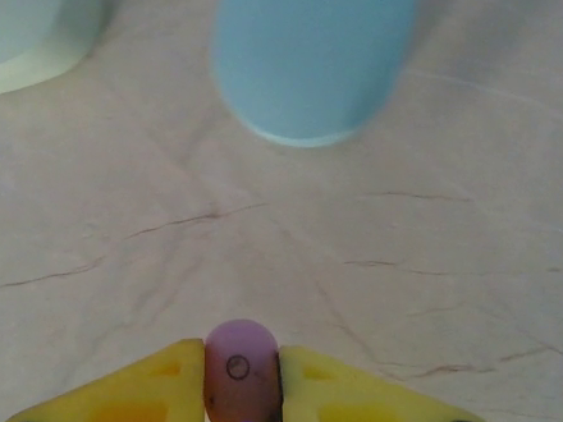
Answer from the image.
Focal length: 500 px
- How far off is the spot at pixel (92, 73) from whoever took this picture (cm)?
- Close to 13.5 centimetres.
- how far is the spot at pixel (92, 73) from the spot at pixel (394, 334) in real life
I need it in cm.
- Around 10.5 centimetres.
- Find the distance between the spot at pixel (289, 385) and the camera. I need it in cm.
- Around 7.5 centimetres.
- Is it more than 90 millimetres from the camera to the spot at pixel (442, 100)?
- Yes
